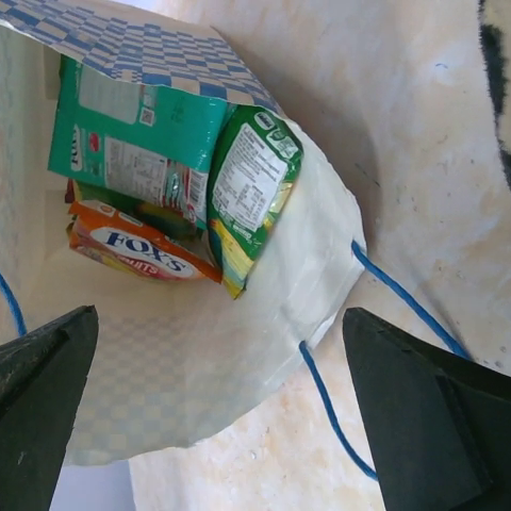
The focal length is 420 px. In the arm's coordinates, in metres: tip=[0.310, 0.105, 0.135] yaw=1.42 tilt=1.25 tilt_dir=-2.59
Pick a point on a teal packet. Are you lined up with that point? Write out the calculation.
Teal packet: pixel (137, 141)
Where the gripper would land if lowered vertically: (441, 294)
Offset right in the picture ≈ -0.216 m
Offset up in the picture ≈ 0.106 m
Picture right, in the arm's axes = (cos(yaw), sin(yaw)) = (cos(1.42), sin(1.42)) = (0.150, 0.989)
Picture up, in the arm's axes = (-sin(yaw), cos(yaw)) = (-0.989, 0.150)
Move = offset right × picture right + offset up × picture up = -0.216 × (0.150, 0.989) + 0.106 × (-0.989, 0.150) = (-0.137, -0.198) m
Target = tip + move = (0.310, 0.105) + (-0.137, -0.198) = (0.173, -0.093) m
Distance to move = √((-0.137)² + (-0.198)²) = 0.241 m
Lined up (within 0.02 m)? 0.241 ≥ 0.02, so no
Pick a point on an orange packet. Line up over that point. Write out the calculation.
Orange packet: pixel (106, 234)
Where the gripper would land if lowered vertically: (441, 294)
Offset right in the picture ≈ -0.242 m
Offset up in the picture ≈ 0.027 m
Picture right, in the arm's axes = (cos(yaw), sin(yaw)) = (cos(1.42), sin(1.42)) = (0.150, 0.989)
Picture up, in the arm's axes = (-sin(yaw), cos(yaw)) = (-0.989, 0.150)
Move = offset right × picture right + offset up × picture up = -0.242 × (0.150, 0.989) + 0.027 × (-0.989, 0.150) = (-0.063, -0.235) m
Target = tip + move = (0.310, 0.105) + (-0.063, -0.235) = (0.247, -0.130) m
Distance to move = √((-0.063)² + (-0.235)²) = 0.243 m
Lined up before moving (within 0.02 m)? 0.243 ≥ 0.02, so no
